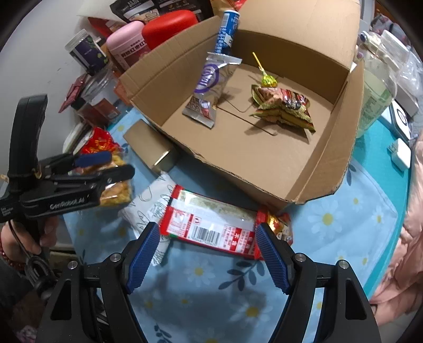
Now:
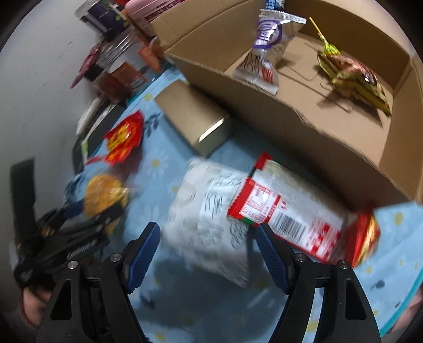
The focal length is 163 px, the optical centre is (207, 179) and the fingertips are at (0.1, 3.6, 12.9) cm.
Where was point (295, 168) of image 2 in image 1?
[221, 184]
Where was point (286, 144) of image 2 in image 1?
[208, 168]
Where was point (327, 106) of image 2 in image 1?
[254, 133]
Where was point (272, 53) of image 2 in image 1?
[210, 94]
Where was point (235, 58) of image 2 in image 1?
[185, 99]
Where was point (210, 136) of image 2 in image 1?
[162, 162]
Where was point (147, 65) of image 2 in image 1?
[121, 99]
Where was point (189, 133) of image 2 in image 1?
[147, 160]
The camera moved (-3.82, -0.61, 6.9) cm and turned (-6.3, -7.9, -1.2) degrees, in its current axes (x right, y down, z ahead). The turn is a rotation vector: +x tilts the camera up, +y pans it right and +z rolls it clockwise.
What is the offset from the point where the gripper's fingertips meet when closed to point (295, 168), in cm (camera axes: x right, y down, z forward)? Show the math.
Same point in image 1: (221, 184)
Lens distortion: too large to triangulate
Depth ≈ 14.1 cm
Right of the camera ≈ 8.5 cm
Down from the camera ≈ -1.1 cm
From the fingertips = (right, down, depth) − fingertips = (8.5, -1.1, 14.1) − (0.1, 3.6, 12.9) = (8.4, -4.7, 1.2) cm
Between the fingers? no
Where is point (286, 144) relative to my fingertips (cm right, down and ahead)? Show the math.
Same point in image 1: (208, 168)
Lens distortion: too large to triangulate
Depth ≈ 12.6 cm
Right of the camera ≈ 6.7 cm
Down from the camera ≈ -3.0 cm
From the fingertips = (right, down, depth) − fingertips = (6.7, -3.0, 12.6) − (0.1, 3.6, 12.9) = (6.6, -6.6, -0.3) cm
Between the fingers? no
